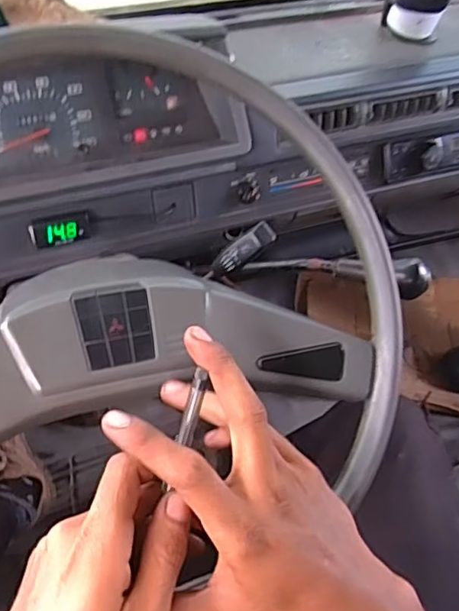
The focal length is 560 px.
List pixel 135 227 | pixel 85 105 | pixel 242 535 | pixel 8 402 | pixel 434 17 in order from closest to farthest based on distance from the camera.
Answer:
1. pixel 242 535
2. pixel 8 402
3. pixel 85 105
4. pixel 135 227
5. pixel 434 17

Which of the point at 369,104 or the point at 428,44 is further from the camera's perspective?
the point at 428,44

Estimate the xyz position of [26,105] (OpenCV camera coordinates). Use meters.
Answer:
(-0.204, -0.201, 0.555)

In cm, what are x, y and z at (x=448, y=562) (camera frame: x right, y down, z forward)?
(19.7, 23.2, 51.8)

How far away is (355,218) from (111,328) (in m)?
0.188

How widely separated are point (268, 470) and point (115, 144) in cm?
40.4

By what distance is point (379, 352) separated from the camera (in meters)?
0.403

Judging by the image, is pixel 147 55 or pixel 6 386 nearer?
pixel 6 386

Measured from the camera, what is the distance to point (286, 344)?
394mm

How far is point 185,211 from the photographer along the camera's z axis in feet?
2.137

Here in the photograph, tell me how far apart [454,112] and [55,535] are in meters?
0.648

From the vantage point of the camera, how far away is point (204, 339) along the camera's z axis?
319mm

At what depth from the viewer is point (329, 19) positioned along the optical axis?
74.0cm

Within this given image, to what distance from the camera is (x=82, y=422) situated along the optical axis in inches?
41.43

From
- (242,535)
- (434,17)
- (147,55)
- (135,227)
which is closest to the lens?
(242,535)

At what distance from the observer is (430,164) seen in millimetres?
739

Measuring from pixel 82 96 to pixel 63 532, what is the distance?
17.48 inches

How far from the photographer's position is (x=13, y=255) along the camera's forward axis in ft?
1.919

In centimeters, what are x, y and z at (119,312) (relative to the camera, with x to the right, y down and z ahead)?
(-7.3, 0.5, 36.9)

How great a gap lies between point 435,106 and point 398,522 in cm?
45.8

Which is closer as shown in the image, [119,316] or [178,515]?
[178,515]

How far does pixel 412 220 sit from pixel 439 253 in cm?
46.8

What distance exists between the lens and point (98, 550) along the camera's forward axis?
0.269 meters
